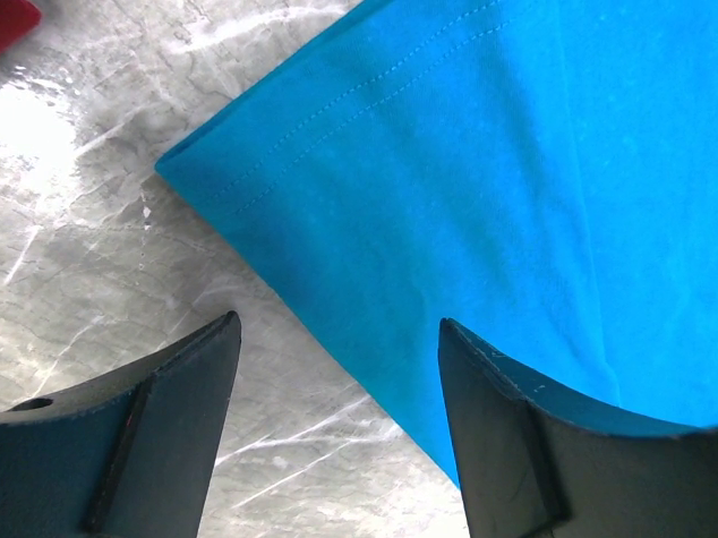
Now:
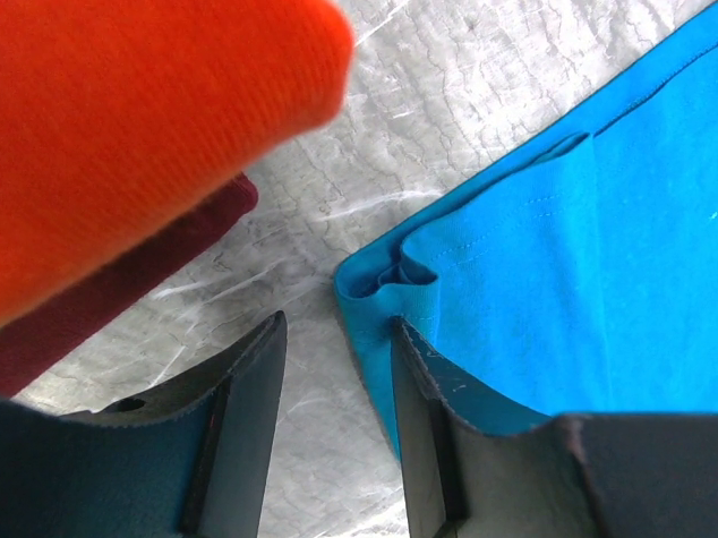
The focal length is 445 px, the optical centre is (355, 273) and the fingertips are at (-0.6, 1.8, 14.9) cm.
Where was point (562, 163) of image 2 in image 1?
out of view
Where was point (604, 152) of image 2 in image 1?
out of view
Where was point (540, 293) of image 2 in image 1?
[493, 147]
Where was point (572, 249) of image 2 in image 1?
[528, 83]
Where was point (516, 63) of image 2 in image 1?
out of view
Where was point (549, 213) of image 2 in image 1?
[491, 30]
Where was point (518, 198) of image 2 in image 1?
[446, 10]
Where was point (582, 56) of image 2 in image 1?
out of view
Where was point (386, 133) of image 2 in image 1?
out of view
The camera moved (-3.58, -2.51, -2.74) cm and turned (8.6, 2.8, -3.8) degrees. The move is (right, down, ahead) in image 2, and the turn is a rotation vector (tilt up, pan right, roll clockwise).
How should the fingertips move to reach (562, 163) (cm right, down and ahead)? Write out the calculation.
Same point in image 1: out of view, so can't triangulate
Depth ~ 15.7 cm
Right of the camera = (x - centre x) * depth / focal length = (562 - 355) * 15.7 / 445 = 7.3 cm
Down from the camera = (y - centre y) * depth / focal length = (163 - 273) * 15.7 / 445 = -3.9 cm
From the fingertips = (right, down, depth) - fingertips = (7.3, -3.9, 15.7) - (-0.6, 1.8, 14.9) = (7.9, -5.7, 0.8) cm
Between the fingers? no
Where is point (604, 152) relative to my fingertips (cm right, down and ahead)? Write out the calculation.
Same point in image 1: out of view, so can't triangulate
Depth ~ 17.2 cm
Right of the camera ~ 9.8 cm
Down from the camera ~ -4.7 cm
From the fingertips = (right, down, depth) - fingertips = (9.8, -4.7, 17.2) - (-0.6, 1.8, 14.9) = (10.4, -6.5, 2.3) cm
Between the fingers? no
